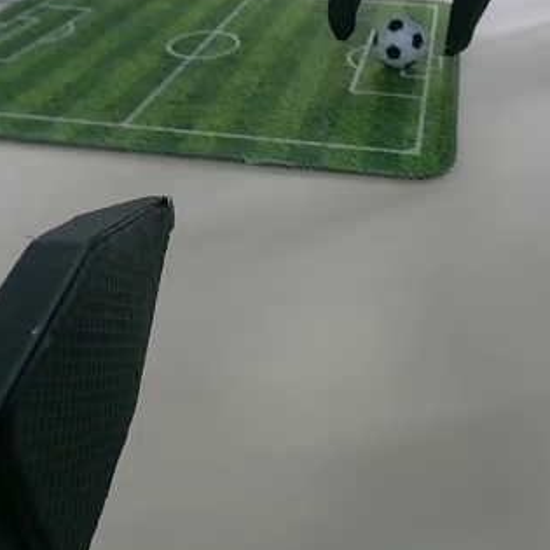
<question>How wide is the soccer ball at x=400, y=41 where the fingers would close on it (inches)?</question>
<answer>0.9</answer>
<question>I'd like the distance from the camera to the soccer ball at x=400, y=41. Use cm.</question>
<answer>29.5</answer>
